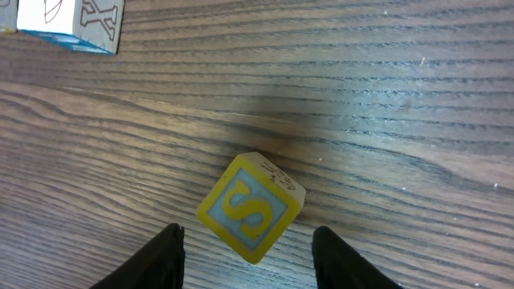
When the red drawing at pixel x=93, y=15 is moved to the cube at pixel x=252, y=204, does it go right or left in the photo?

right

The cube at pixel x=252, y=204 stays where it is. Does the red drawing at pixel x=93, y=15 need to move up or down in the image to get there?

down

